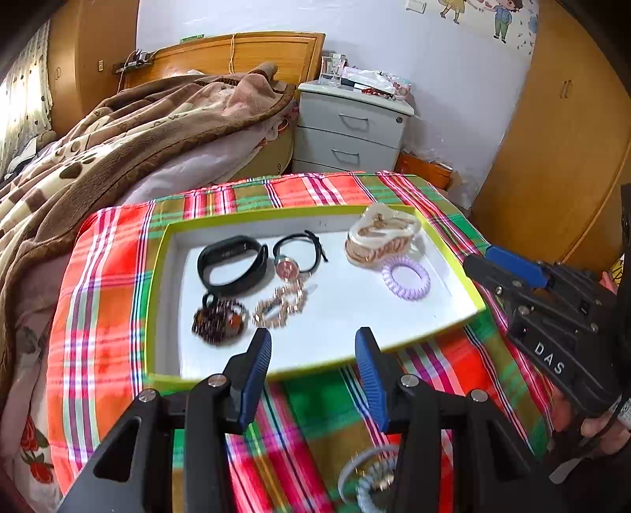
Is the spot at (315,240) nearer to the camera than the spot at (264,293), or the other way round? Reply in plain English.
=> The spot at (264,293) is nearer.
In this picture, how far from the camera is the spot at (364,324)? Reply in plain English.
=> About 19.6 cm.
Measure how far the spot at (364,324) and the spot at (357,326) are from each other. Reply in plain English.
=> 0.7 cm
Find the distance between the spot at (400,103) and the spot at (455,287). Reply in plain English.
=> My estimate is 78.9 cm.
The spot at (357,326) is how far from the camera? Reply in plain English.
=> That's 19.4 cm.
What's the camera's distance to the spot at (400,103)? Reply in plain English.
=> Estimated at 67.8 cm.
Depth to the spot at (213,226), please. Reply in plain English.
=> Close to 22.0 cm.
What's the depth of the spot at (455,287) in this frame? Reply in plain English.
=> Roughly 22.2 cm.
